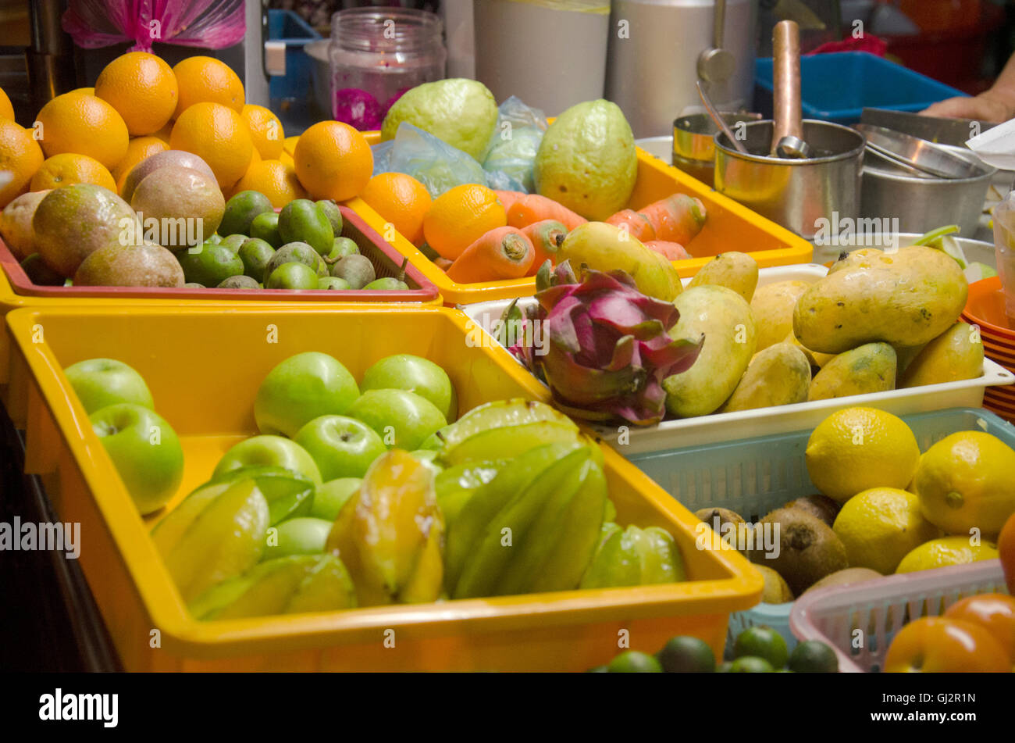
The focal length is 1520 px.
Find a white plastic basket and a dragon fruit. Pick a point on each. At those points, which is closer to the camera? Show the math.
White plastic basket: pixel (885, 610), depth ≈ 81.6 cm
Dragon fruit: pixel (606, 346), depth ≈ 94.5 cm
Comparison: 81.6 < 94.5
Closer: white plastic basket
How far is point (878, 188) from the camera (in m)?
1.437
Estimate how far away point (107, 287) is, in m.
1.102
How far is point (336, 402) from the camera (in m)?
1.038
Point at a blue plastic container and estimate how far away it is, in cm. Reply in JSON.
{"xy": [853, 87], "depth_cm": 202.1}
